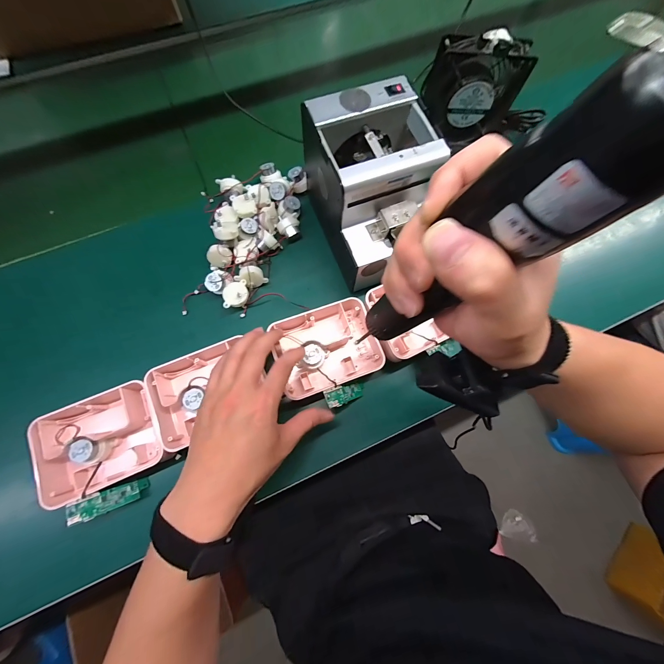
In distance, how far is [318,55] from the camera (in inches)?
33.89

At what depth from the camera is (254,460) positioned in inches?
9.13

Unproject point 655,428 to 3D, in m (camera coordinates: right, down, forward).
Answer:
(0.256, 0.076, 0.221)

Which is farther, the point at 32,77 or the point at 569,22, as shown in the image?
the point at 569,22

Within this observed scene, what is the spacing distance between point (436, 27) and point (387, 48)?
14.3 centimetres

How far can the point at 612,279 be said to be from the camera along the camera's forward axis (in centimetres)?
58.6

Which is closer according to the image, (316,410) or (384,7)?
(316,410)

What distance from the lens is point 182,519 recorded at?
0.701 ft

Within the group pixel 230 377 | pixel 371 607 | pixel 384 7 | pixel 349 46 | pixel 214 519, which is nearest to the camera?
pixel 214 519

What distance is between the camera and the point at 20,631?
73.4cm

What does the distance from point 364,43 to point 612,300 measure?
98.0cm

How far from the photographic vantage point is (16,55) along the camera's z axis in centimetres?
52.1

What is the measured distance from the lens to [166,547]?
21.2 cm

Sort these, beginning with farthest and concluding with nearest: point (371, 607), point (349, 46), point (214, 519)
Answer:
1. point (349, 46)
2. point (371, 607)
3. point (214, 519)

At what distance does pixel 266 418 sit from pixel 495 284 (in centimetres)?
20.7

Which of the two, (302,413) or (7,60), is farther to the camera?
(7,60)

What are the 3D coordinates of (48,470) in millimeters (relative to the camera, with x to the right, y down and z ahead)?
(-306, 150, 303)

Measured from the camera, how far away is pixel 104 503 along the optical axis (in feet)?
0.99

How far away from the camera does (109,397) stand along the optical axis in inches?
14.01

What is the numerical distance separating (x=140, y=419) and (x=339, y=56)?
1134 mm

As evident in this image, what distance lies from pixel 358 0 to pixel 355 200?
89.8 cm

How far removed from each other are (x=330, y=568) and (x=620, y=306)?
0.76 metres

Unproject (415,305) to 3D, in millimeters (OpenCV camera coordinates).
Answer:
(48, -15, 160)
